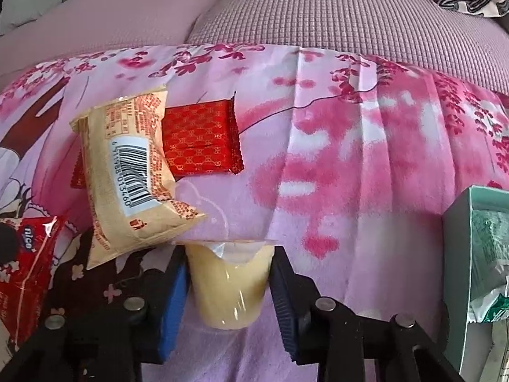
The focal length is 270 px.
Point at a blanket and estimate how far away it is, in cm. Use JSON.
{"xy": [353, 158], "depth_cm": 14.8}
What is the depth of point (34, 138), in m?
0.204
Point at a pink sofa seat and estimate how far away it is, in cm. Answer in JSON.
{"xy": [309, 4], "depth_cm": 27.4}
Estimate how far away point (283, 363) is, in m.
0.097
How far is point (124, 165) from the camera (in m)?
0.118
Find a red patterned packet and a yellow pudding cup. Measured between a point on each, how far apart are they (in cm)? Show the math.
Red patterned packet: pixel (204, 145), depth ≈ 16.3 cm
Yellow pudding cup: pixel (228, 281), depth ≈ 9.2 cm
Gap in the image plane ≈ 6.0 cm
Depth gap = 16.3 - 9.2 = 7.1 cm
Total distance = √(gap in the image plane² + depth gap²) = √(6.0² + 7.1²) = 9.3 cm
